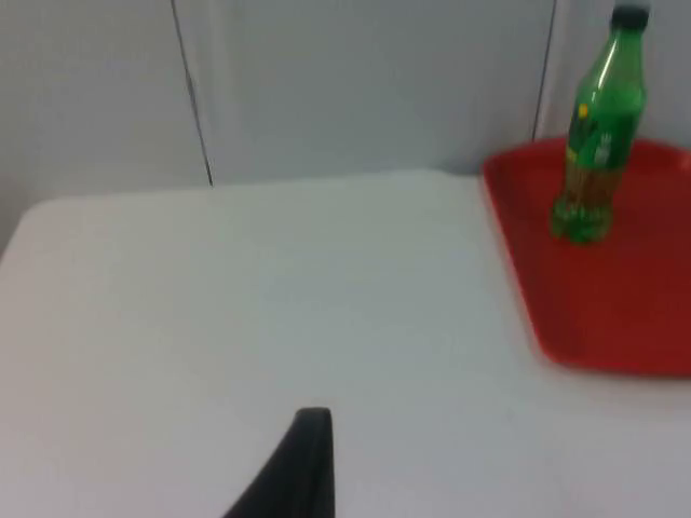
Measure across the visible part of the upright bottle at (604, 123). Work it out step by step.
Real size ≈ 5.6 cm
Edges: (571, 116), (634, 130)
Apparent size = √((634 - 571)² + (130 - 116)²) = 65 px
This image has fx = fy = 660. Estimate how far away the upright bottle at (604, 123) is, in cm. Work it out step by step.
Depth = focal length × real size / apparent size = 660 × 5.6 / 65 = 56.9 cm
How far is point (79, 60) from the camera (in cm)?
68.1
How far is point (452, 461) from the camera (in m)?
0.489
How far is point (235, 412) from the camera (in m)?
0.530
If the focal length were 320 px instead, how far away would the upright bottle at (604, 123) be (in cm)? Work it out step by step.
Depth = focal length × real size / apparent size = 320 × 5.6 / 65 = 27.6 cm
